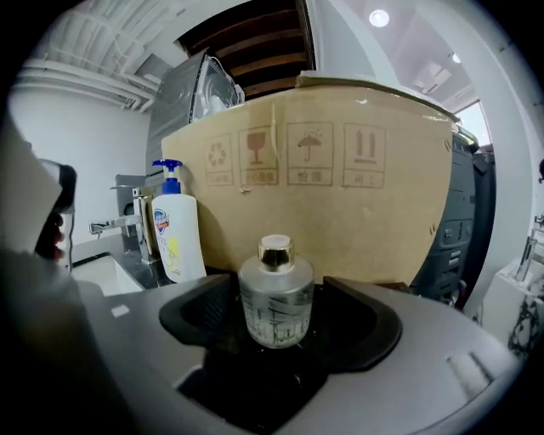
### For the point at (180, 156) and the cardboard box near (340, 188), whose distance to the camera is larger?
the point at (180, 156)

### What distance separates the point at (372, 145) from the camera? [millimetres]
106 millimetres

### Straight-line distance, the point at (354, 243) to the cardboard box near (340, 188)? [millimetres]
72 millimetres

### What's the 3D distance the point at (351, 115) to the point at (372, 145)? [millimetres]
38 millimetres

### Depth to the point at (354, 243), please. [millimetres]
144 millimetres

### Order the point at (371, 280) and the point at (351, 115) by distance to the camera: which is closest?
the point at (351, 115)

